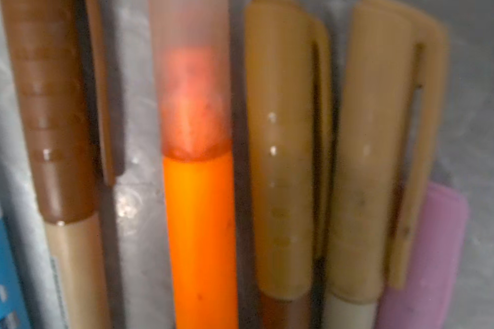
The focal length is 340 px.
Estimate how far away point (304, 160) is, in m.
0.067
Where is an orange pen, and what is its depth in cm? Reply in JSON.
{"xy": [208, 318], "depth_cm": 7.3}
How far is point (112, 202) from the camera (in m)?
0.083
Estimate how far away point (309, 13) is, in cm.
6.2
